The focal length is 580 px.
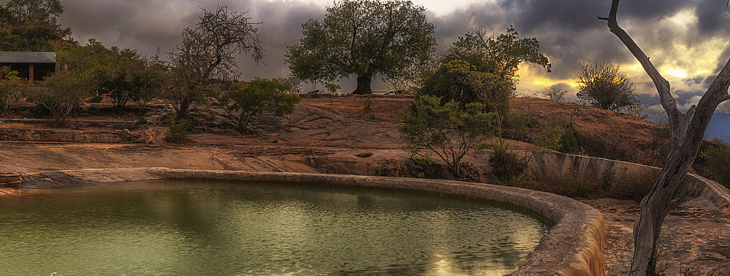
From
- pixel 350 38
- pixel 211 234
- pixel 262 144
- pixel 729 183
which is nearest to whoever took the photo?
pixel 211 234

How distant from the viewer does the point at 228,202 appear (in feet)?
38.7

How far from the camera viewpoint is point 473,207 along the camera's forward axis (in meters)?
11.9

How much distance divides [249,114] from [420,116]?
572 inches

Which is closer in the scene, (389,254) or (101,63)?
(389,254)

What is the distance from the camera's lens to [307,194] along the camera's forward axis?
43.8ft

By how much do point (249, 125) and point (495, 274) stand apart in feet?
78.5

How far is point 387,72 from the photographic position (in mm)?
40967

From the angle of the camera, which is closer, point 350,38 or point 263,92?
point 263,92

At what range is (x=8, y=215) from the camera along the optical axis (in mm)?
9120

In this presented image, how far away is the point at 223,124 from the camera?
28.5 metres

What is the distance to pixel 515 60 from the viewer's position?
31561 mm

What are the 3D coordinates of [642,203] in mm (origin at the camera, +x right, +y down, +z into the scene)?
(2579, 608, 5567)

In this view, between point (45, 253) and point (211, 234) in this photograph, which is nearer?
point (45, 253)

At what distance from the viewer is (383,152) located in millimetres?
18744

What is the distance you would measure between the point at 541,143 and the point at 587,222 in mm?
9840

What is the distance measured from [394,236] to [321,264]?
205 cm

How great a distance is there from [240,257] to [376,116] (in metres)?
25.8

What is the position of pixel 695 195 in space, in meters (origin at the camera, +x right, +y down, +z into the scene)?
(6.70, 1.15, 12.16)

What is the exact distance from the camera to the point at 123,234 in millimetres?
8283

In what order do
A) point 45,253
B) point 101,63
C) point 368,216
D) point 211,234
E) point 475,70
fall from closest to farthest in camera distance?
point 45,253, point 211,234, point 368,216, point 475,70, point 101,63

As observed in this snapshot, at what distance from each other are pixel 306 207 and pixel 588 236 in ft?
18.9

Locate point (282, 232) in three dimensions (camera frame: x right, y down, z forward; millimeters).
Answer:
(-1284, 1445, 9000)
